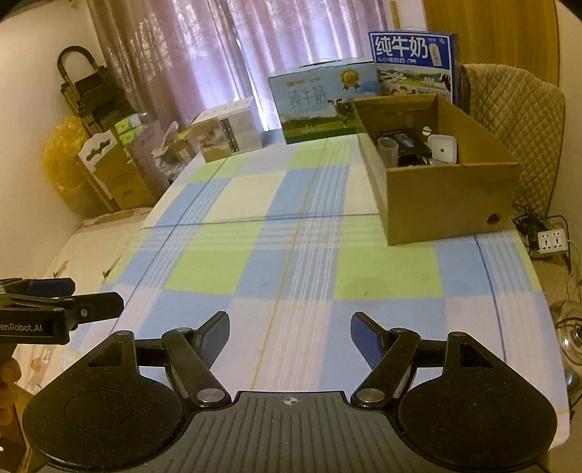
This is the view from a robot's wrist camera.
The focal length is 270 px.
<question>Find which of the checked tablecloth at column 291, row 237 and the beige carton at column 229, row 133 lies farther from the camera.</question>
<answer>the beige carton</answer>
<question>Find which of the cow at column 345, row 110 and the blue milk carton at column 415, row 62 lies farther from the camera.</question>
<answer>the cow</answer>
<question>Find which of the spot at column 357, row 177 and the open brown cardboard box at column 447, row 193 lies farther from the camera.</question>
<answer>the spot at column 357, row 177</answer>
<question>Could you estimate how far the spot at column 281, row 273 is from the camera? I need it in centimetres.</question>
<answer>approx. 40.5 centimetres</answer>
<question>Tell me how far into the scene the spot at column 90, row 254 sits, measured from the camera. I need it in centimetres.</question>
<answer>approx. 115.3 centimetres</answer>
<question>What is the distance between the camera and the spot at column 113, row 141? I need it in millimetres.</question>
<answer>approx. 1340 millimetres</answer>
